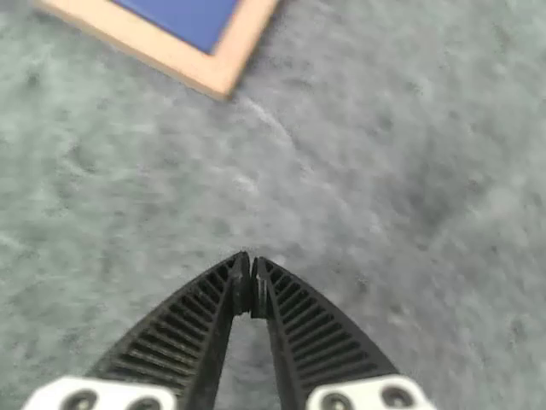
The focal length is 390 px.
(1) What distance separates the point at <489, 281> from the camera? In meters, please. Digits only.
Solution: 0.149
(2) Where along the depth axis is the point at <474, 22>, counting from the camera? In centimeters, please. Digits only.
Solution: 15.2
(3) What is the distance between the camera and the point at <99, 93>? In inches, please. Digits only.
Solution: 4.9
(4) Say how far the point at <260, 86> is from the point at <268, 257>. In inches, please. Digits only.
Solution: 2.3
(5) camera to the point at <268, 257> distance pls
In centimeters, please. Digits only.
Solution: 13.3
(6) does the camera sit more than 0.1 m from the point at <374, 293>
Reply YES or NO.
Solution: YES
